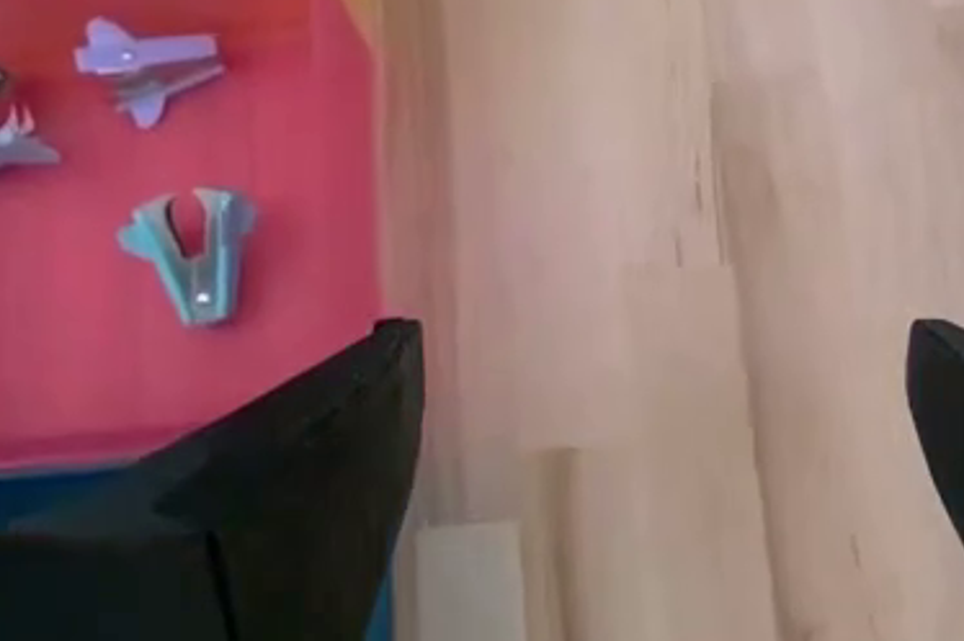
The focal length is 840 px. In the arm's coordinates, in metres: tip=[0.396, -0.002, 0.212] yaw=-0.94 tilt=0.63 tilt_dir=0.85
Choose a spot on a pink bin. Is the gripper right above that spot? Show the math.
Pink bin: at (29, 364)
Spot straight below the gripper: (722, 417)
Offset right in the picture ≈ -0.295 m
Offset up in the picture ≈ 0.025 m
Picture right, in the arm's axes = (cos(yaw), sin(yaw)) = (cos(-0.94), sin(-0.94)) = (0.590, -0.808)
Picture up, in the arm's axes = (-sin(yaw), cos(yaw)) = (0.808, 0.590)
Move = offset right * picture right + offset up * picture up = -0.295 * (0.590, -0.808) + 0.025 * (0.808, 0.590) = (-0.154, 0.253) m
New position = tip + move = (0.396, -0.002) + (-0.154, 0.253) = (0.242, 0.251) m
Distance to move = sqrt((-0.154)^2 + 0.253^2) = 0.296 m
Lined up (within 0.02 m)? 0.296 >= 0.02, so no
